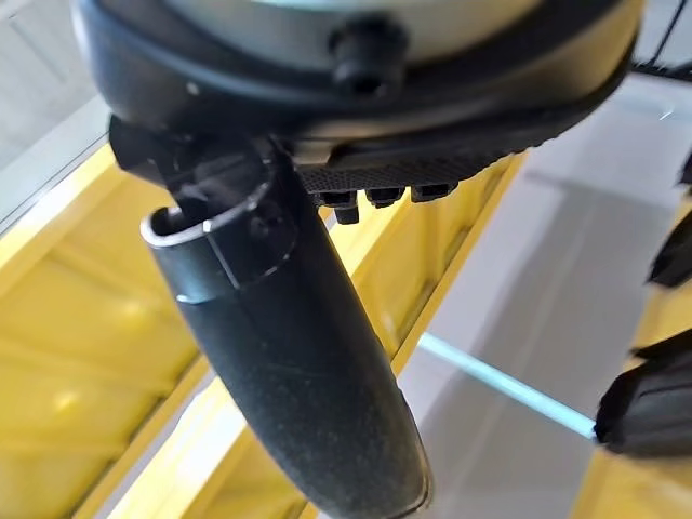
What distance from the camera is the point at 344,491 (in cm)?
7.5

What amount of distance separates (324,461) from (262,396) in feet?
0.07

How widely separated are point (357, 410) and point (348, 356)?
1.2cm

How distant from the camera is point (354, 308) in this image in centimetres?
6.6

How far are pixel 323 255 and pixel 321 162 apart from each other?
19mm

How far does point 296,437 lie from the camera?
0.219 ft

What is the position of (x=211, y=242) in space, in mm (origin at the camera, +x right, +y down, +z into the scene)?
(-21, -4, 51)

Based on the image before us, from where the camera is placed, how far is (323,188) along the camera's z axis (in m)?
0.08

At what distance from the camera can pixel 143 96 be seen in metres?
0.05

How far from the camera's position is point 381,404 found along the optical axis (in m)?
0.07

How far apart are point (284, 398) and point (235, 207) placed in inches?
1.45

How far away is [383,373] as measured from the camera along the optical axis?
72mm

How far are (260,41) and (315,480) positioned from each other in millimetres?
82

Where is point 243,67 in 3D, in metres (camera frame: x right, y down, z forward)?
(-0.014, -0.028, 0.046)

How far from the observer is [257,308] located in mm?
56

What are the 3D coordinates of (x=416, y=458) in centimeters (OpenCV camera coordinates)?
(1.9, 4.8, 8.3)

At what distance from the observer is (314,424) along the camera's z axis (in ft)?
0.21

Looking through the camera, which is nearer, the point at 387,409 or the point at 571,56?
the point at 571,56

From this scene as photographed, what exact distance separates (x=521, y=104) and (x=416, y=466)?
83mm
